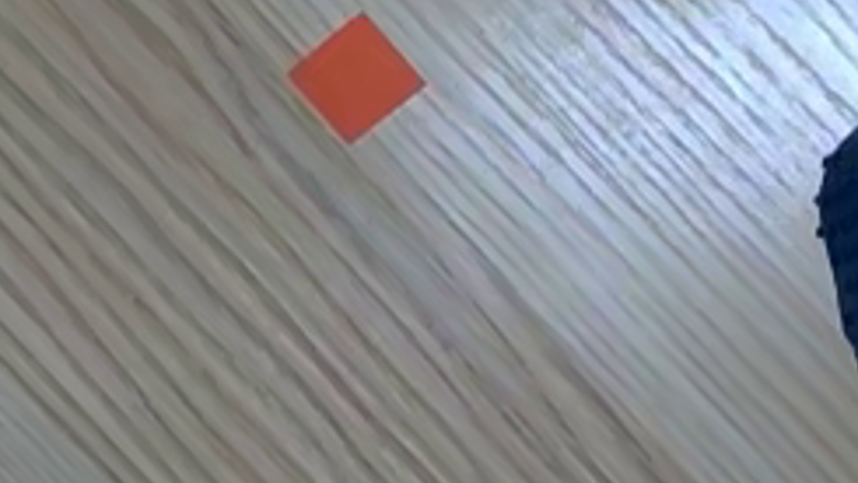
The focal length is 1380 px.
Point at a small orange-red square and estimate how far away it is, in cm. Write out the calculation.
Pixel: (355, 78)
Edge pixels: (320, 110), (394, 45)
Apparent size = √((394 - 320)² + (110 - 45)²) = 98 px
Real size ≈ 1.9 cm
Depth = focal length × real size / apparent size = 1380 × 1.9 / 98 = 26.8 cm
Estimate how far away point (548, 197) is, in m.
0.276
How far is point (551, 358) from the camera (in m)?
0.271
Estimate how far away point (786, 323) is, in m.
0.283
